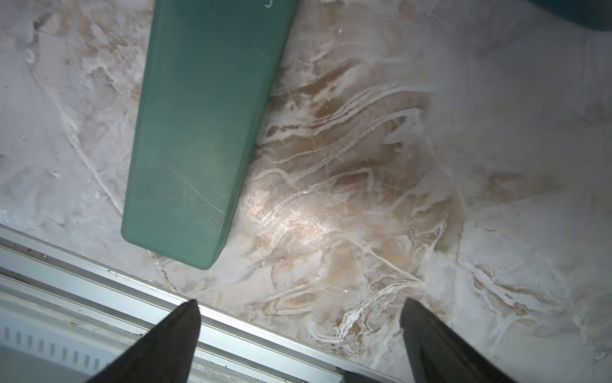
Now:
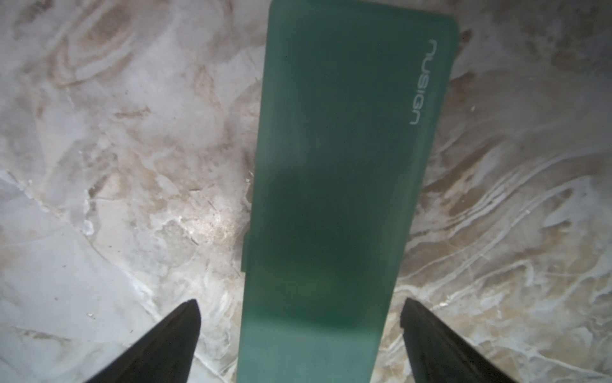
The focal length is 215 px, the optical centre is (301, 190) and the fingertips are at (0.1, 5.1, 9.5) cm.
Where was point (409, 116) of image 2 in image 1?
[267, 2]
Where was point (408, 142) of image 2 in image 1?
[264, 23]
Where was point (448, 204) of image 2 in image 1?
[315, 107]
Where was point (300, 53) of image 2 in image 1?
out of view
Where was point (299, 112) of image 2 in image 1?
out of view
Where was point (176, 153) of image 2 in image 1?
[109, 8]
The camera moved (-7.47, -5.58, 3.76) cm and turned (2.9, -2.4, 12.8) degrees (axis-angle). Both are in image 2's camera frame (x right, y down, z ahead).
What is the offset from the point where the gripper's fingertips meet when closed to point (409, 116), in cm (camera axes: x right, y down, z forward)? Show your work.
Match in image 1: (267, 2)
Lens distortion: small
With the camera's turn undone = (267, 2) rotated by (-2.9, 2.4, -12.8) degrees = (240, 32)
Parallax in x = 240 − 409 = -169 px
Pixels from centre = 240 − 301 = -61 px
Depth = (focal length × move right − pixels from centre × move ahead) / parallax = (215 × (-7.47) − (-61) × 3.76) / (-169) = (-1606.05 − (-229.36)) / (-169) = -1376.69 / (-169) = 8.1 cm
Right of the camera ≈ 4.1 cm
Down from the camera ≈ -2.6 cm
From the fingertips = (right, down, depth) − fingertips = (4.1, -2.6, 8.1) − (0.1, 5.1, 9.5) = (4.0, -7.7, -1.4) cm
Is that point where the fingertips would close? no
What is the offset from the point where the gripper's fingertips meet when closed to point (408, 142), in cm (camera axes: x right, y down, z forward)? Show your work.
Match in image 1: (264, 23)
Lens distortion: small
With the camera's turn undone = (264, 23) rotated by (-2.9, 2.4, -12.8) degrees = (241, 52)
Parallax in x = 241 − 408 = -167 px
Pixels from centre = 241 − 301 = -60 px
Depth = (focal length × move right − pixels from centre × move ahead) / parallax = (215 × (-7.47) − (-60) × 3.76) / (-167) = (-1606.05 − (-225.6)) / (-167) = -1380.45 / (-167) = 8.3 cm
Right of the camera = (x − centre x) × depth / focal length = (408 − 301) × 8.3 / 215 = 4.1 cm
Down from the camera = (y − centre y) × depth / focal length = (142 − 190) × 8.3 / 215 = -1.9 cm
From the fingertips = (right, down, depth) − fingertips = (4.1, -1.9, 8.3) − (0.1, 5.1, 9.5) = (4.0, -7.0, -1.2) cm
Is that point where the fingertips would close? no
